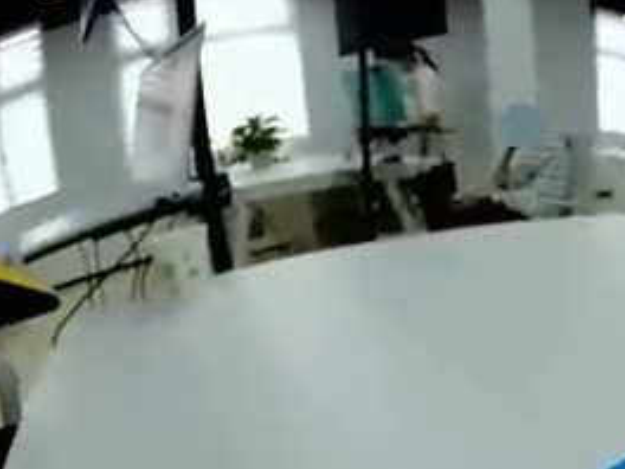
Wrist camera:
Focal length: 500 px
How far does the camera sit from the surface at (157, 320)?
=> 52.8 centimetres
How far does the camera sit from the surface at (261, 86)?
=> 424.3 centimetres
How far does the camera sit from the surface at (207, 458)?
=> 26.8 centimetres
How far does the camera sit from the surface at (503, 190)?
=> 227.5 centimetres
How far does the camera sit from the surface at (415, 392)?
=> 30.9 centimetres
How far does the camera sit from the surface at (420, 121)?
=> 205.1 centimetres
